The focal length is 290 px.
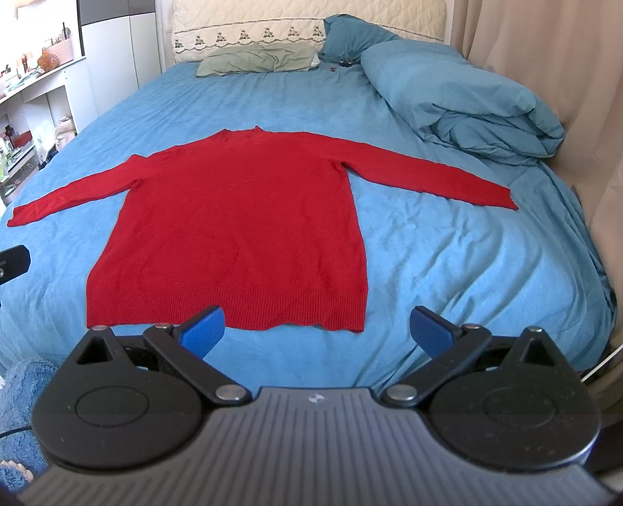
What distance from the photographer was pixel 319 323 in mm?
338

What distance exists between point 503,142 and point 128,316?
0.93 m

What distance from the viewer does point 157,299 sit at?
345mm

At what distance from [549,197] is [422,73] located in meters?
0.51

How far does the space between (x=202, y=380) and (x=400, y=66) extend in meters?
1.03

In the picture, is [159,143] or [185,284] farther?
[159,143]

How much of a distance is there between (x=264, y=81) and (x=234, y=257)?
3.590 ft

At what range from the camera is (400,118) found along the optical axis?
2.787 feet

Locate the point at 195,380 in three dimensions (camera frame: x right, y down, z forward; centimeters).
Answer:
(-3.0, 3.3, 6.1)

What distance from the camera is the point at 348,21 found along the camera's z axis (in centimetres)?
132.7

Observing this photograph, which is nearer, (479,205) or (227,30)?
(479,205)

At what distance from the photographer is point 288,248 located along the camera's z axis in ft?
1.41

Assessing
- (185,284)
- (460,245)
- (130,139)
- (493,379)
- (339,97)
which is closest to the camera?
(493,379)

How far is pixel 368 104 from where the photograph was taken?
0.96 meters

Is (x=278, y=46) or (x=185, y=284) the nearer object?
(x=185, y=284)

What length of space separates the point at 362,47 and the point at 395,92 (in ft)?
2.80

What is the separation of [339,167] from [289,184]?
11.8cm

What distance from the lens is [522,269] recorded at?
1.333 feet

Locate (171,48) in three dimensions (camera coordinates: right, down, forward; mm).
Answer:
(-995, -1353, 1465)

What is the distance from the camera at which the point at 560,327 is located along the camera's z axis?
32.3 centimetres

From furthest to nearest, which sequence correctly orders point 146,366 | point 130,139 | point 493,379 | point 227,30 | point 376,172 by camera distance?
point 227,30 → point 130,139 → point 376,172 → point 146,366 → point 493,379

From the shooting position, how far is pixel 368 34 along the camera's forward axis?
133.7 centimetres

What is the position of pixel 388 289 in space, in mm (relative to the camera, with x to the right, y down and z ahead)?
(97, 59, 382)
